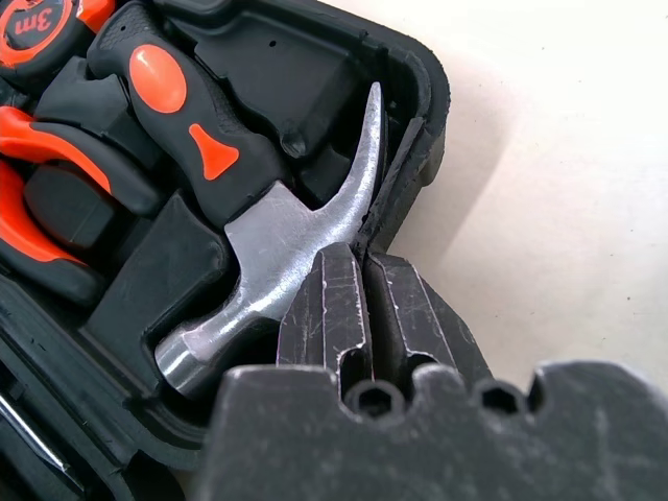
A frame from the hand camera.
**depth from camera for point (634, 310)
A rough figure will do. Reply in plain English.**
The distance from the camera to point (634, 310) is 11 centimetres.

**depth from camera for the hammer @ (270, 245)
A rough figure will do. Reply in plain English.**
The distance from the camera to the hammer @ (270, 245) is 11 centimetres.

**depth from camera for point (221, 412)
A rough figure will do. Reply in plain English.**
The distance from the camera to point (221, 412) is 4 centimetres.

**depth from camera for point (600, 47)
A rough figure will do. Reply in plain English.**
The distance from the camera to point (600, 47) is 13 centimetres.

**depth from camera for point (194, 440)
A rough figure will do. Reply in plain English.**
The distance from the camera to point (194, 440) is 10 centimetres.

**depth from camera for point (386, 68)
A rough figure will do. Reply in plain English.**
The distance from the camera to point (386, 68) is 12 centimetres.

